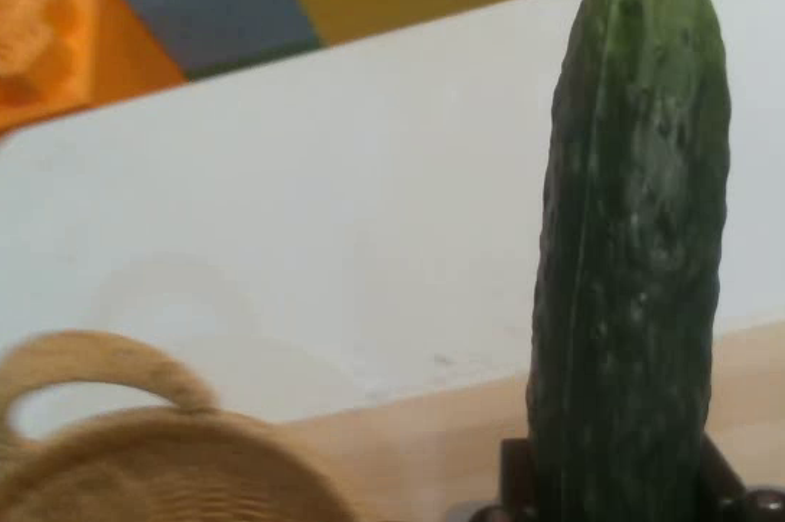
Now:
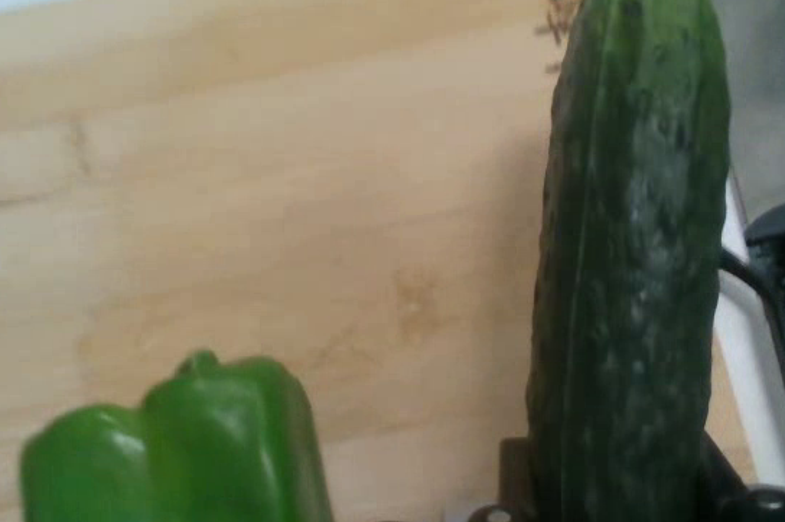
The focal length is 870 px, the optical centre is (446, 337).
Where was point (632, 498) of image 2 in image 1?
moved
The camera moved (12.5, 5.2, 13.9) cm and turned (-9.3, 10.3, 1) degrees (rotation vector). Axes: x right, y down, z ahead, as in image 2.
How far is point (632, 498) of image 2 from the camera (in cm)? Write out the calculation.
In image 1: it moved, so can't triangulate
Estimated depth ~ 14.6 cm
